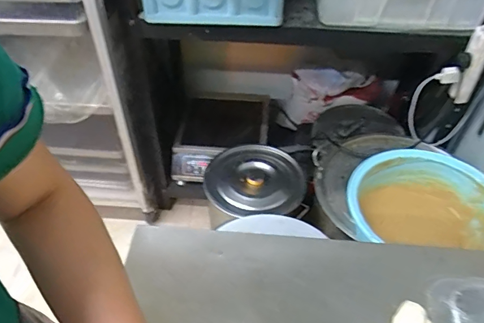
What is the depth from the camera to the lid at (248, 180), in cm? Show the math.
Opposite edges: (202, 181), (307, 181)
True size parallel to the image plane ≈ 33.0 cm
Size in the image = 307 - 202 = 105 px
Focal length ≈ 410 px
Depth = focal length × true size / size in the image = 410 × 33.0 / 105 = 128.9 cm
